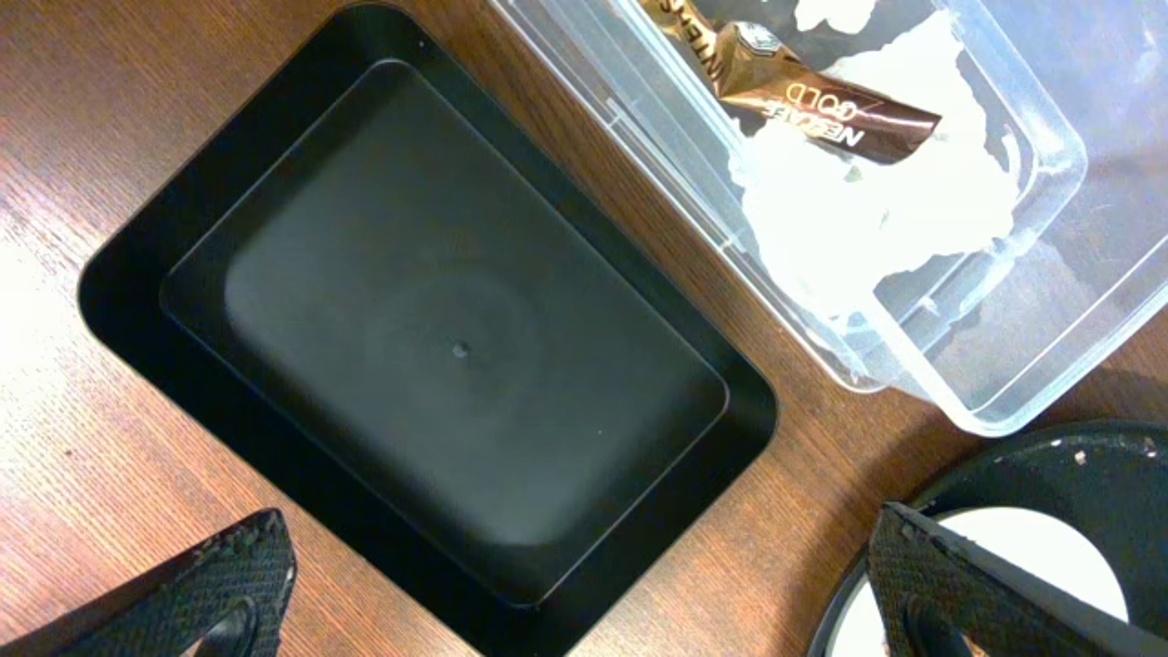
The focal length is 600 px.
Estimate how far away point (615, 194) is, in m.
0.304
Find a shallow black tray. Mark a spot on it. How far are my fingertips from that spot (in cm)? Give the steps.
Where the fingertips would meet: at (579, 540), depth ≈ 9.5 cm
Shallow black tray: at (371, 291), depth ≈ 29.1 cm
Ahead = object depth - fingertip depth = 29.1 - 9.5 = 19.6 cm
Right of the fingertips ≈ -10.5 cm
Down from the fingertips ≈ -5.3 cm
Distance = sqrt(ahead^2 + right^2 + down^2) = sqrt(19.6^2 + (-10.5)^2 + (-5.3)^2) = 22.9 cm
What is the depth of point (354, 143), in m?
0.283
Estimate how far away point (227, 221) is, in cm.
28.0
